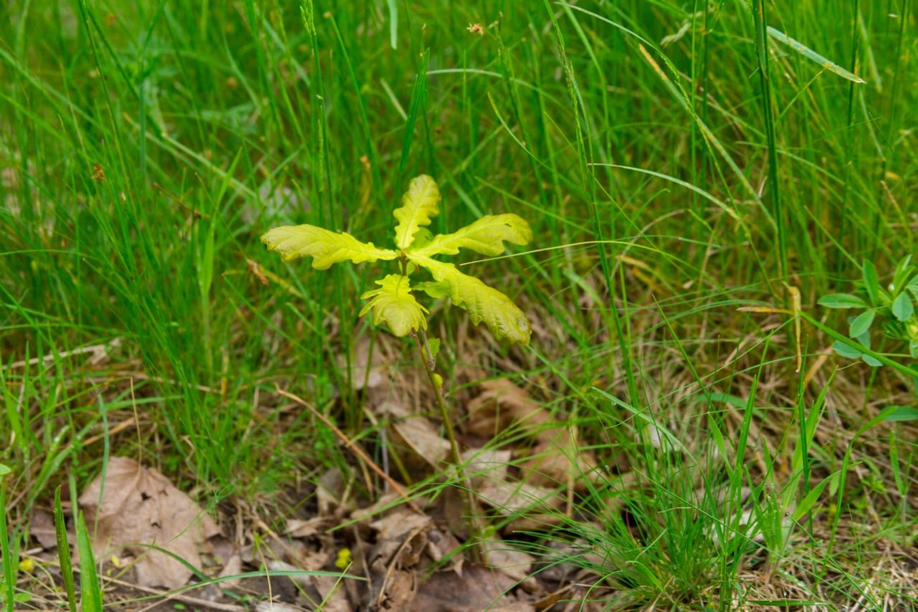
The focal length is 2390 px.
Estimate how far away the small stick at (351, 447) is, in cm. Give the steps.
Endpoints: (276, 385), (422, 511)
Physical size ≈ 10.3 cm
Size in pixels = √((422 − 276)² + (511 − 385)²) = 193 px
Distance from the camera = focal length × physical size ÷ size in pixels = 2390 × 10.3 ÷ 193 = 127.5 cm
